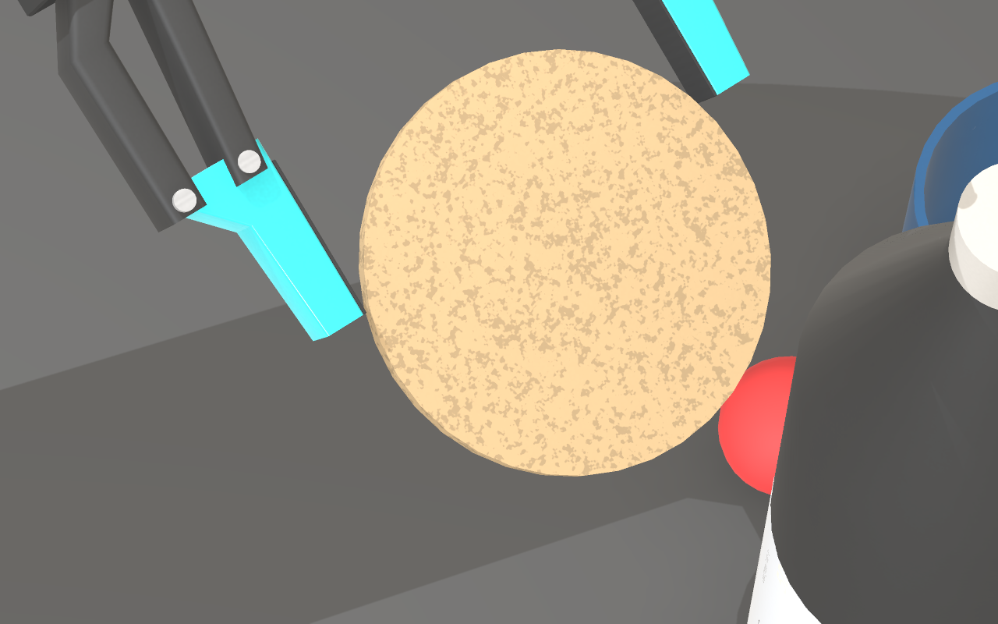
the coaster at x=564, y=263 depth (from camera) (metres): 0.726
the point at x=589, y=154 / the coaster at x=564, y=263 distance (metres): 0.023
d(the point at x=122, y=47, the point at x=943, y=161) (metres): 0.279
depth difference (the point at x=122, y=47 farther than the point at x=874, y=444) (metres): 0.339
